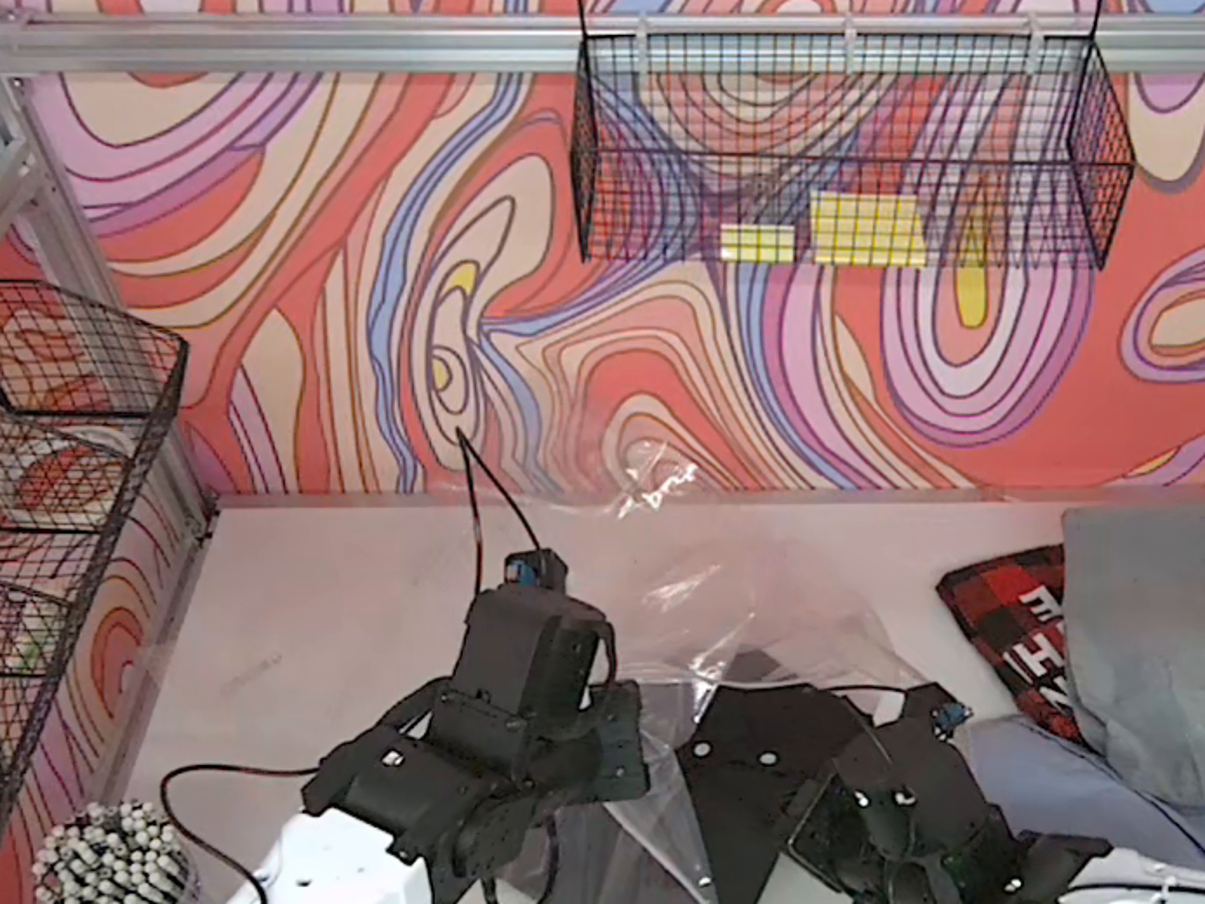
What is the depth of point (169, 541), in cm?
124.2
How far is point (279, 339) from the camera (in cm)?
113.1
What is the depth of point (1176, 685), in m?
0.966
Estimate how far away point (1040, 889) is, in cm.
66.3
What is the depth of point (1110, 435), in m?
1.243
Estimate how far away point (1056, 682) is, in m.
1.038
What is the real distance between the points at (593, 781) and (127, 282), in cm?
67.2
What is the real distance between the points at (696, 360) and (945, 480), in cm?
28.0
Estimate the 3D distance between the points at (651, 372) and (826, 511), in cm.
22.6
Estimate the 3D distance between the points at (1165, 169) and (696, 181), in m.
0.377
